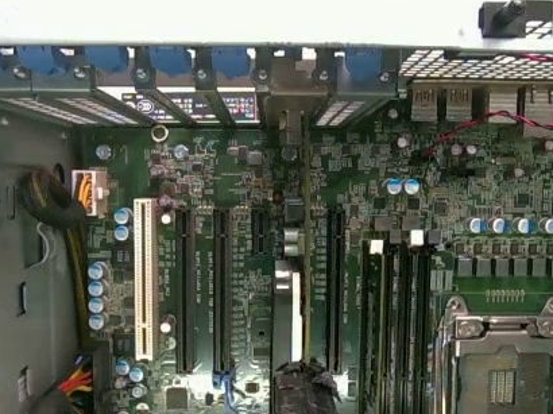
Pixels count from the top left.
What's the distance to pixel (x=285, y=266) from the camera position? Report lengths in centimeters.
22.4 cm
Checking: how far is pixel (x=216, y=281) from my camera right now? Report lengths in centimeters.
28.9 cm
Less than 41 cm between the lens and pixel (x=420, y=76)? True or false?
true
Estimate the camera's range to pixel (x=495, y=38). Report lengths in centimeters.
14.0 cm
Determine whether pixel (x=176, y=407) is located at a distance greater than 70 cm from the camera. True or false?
false
